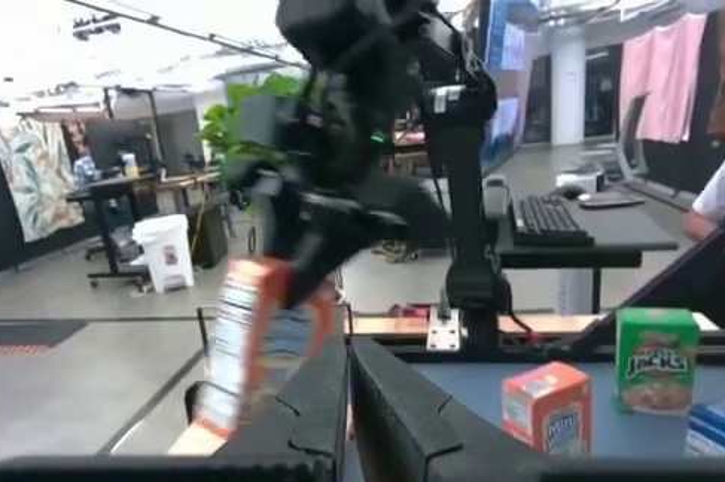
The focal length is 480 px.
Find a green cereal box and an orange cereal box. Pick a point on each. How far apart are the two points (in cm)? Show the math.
Green cereal box: pixel (658, 332), depth ≈ 53.9 cm
Orange cereal box: pixel (545, 394), depth ≈ 43.6 cm
Gap across the image ≈ 18.6 cm
Depth gap = 53.9 - 43.6 = 10.3 cm
Total distance = sqrt(gap across the image^2 + depth gap^2) = sqrt(18.6^2 + 10.3^2) = 21.3 cm
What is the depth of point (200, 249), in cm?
431.7
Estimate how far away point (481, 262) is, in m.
0.675
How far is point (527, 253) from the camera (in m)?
1.054
